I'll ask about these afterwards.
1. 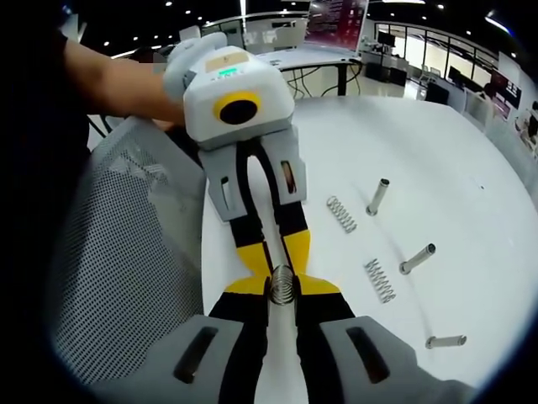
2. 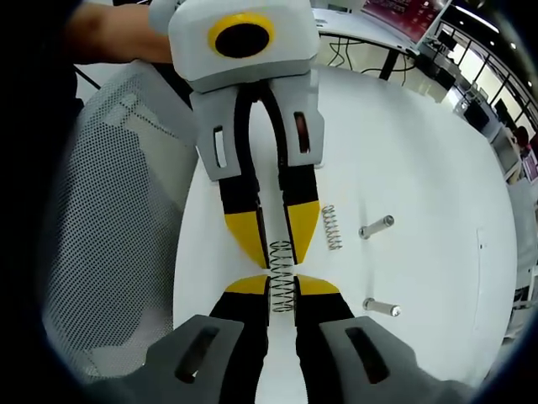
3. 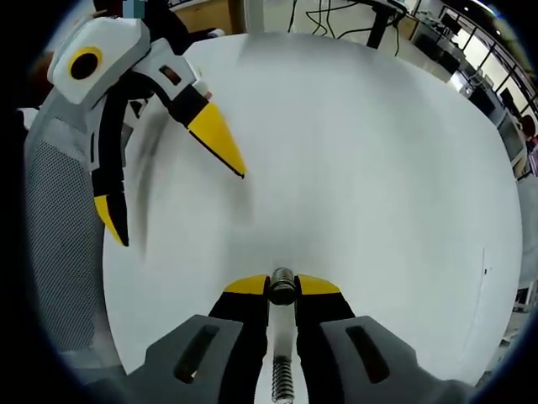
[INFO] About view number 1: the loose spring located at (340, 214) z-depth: 21.1 centimetres
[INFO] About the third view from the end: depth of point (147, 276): 15.0 centimetres
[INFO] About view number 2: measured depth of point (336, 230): 19.8 centimetres
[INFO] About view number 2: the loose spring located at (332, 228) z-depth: 19.9 centimetres
